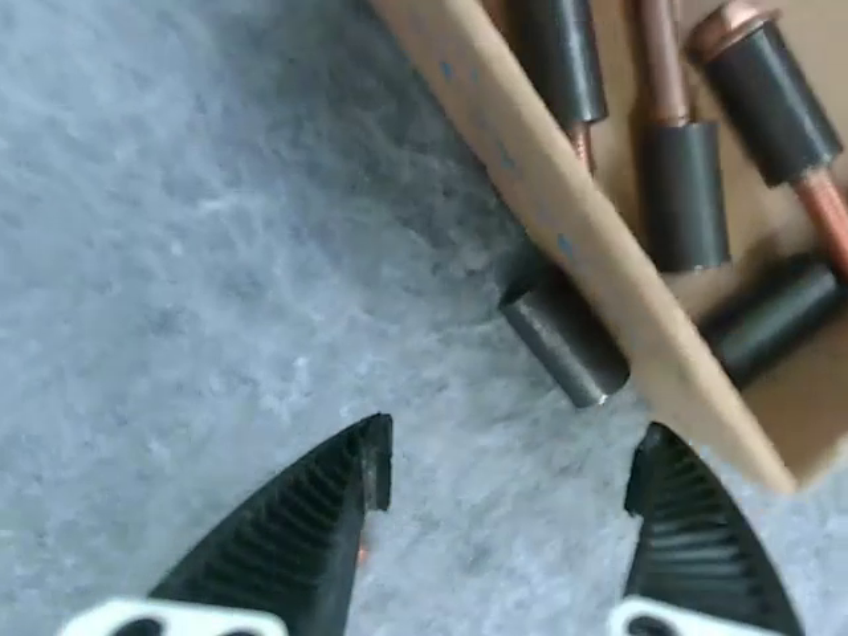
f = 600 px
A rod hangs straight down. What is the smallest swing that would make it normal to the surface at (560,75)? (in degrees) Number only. 27
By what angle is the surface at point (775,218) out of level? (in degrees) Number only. 1
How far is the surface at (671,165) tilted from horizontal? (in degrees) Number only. 37
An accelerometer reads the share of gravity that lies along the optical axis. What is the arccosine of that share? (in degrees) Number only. 8
